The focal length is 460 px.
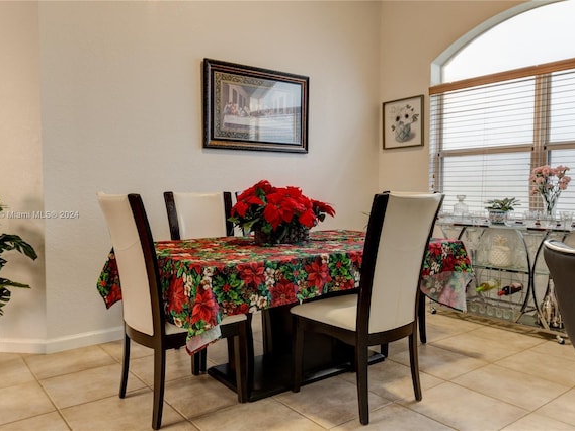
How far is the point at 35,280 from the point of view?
9.75 feet

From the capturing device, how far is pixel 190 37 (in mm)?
3514

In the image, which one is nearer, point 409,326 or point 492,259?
point 409,326

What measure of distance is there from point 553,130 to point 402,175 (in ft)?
4.65

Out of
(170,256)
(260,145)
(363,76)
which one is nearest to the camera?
(170,256)

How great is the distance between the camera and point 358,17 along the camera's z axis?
4657 millimetres

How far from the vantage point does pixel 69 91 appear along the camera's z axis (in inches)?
118

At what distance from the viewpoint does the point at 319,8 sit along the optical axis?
4.34 m

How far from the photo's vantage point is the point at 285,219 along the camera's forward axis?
236 cm

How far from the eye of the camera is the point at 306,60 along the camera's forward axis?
4.27 metres

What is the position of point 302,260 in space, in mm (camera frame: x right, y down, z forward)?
(65, 201, 2058)

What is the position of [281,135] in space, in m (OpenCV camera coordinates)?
(-0.05, -0.71, 4.08)

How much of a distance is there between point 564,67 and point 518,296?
1765mm

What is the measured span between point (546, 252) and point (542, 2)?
3.17 meters

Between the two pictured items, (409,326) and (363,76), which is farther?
(363,76)

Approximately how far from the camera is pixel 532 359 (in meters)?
2.89

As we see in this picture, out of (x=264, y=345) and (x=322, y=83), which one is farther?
(x=322, y=83)

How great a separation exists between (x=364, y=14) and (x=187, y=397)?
4.02 meters

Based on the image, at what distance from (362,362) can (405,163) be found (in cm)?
303

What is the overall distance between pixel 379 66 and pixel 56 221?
350 centimetres

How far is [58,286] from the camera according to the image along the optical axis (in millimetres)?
3003

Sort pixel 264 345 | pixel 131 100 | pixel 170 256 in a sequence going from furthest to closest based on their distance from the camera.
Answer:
1. pixel 131 100
2. pixel 264 345
3. pixel 170 256

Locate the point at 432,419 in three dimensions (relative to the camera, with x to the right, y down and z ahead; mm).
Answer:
(658, 925, 2109)
